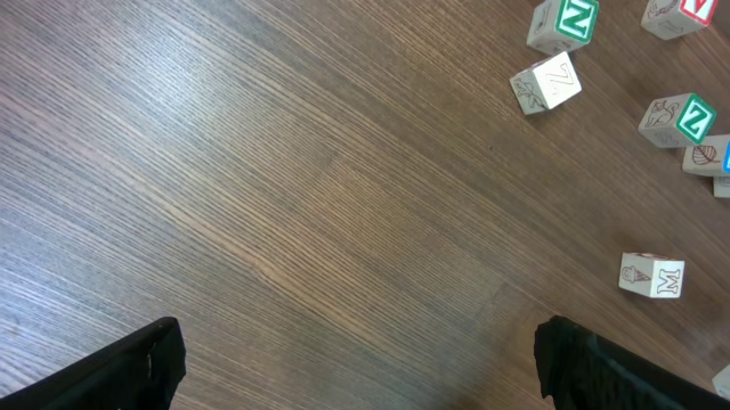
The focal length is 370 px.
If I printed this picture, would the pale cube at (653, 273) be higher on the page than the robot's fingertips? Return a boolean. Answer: true
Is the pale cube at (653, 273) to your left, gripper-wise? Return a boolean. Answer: false
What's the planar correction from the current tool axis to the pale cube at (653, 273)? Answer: right 22.3 centimeters; down 10.0 centimeters
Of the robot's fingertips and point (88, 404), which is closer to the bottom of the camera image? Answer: point (88, 404)
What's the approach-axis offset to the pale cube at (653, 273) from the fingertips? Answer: 16.1 centimeters
